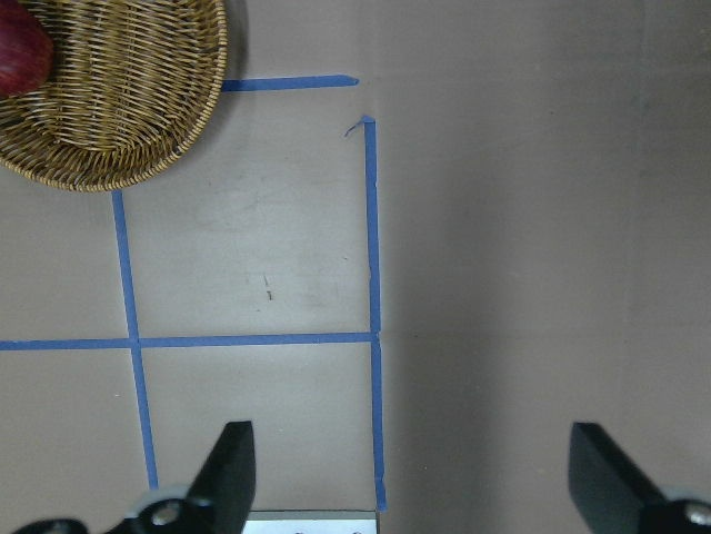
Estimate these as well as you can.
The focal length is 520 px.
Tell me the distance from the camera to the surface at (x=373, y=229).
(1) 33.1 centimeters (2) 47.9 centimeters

(2) 47.9 centimeters

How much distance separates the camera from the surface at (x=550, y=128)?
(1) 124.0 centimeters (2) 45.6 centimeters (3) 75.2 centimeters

(2) 45.6 centimeters

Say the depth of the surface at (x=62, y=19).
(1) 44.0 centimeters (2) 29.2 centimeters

(1) 44.0 centimeters

